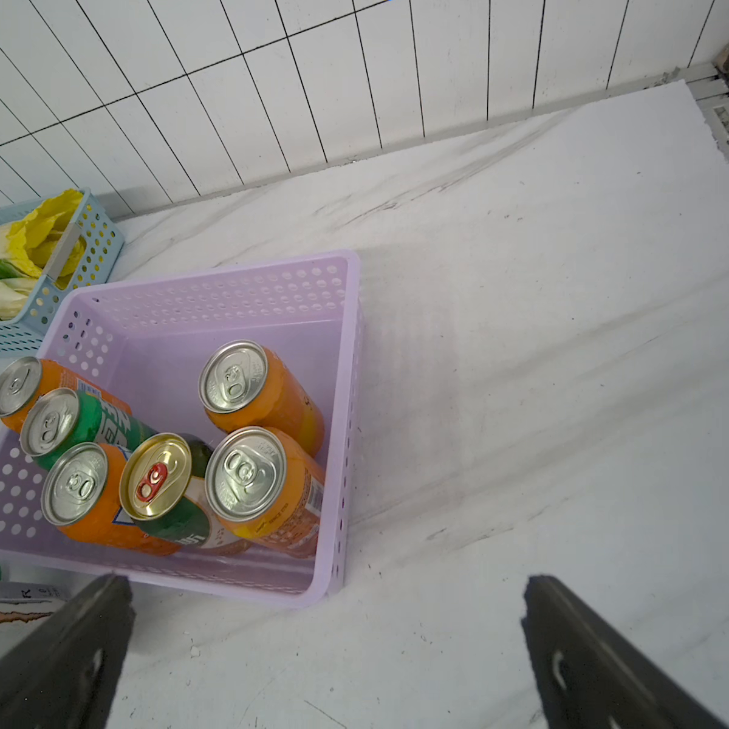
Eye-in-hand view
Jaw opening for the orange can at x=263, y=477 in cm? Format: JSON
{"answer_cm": 7.6}
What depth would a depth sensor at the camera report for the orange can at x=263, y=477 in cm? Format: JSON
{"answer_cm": 24.3}
